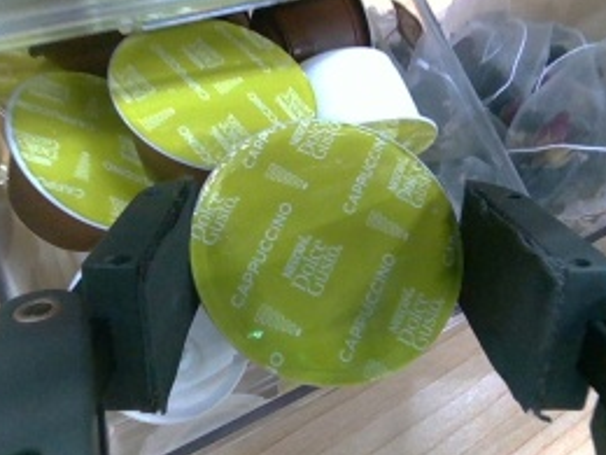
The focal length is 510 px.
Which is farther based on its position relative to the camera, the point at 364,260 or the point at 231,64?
the point at 231,64

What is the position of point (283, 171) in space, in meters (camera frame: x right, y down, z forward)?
(-0.004, -0.010, 0.090)

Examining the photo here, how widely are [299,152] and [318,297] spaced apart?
0.026m

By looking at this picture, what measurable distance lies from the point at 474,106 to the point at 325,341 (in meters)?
0.119

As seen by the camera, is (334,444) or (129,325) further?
(334,444)

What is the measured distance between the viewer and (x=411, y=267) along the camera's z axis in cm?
8.8

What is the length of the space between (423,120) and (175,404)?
0.100m

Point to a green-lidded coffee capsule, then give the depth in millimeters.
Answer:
(325,255), 86 millimeters

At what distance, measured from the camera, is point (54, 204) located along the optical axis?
12.0cm

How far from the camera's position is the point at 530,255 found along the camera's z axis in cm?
7.7

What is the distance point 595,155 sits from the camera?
16.7 centimetres

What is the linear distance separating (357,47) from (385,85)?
0.091ft

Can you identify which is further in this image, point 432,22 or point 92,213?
point 432,22

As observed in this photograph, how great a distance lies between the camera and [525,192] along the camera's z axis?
0.160 meters

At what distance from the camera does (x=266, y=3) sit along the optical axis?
0.406 ft

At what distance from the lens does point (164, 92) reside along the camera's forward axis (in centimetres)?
12.2

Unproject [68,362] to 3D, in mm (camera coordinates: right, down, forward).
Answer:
(-28, 16, 60)

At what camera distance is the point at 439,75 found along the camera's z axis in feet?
0.572
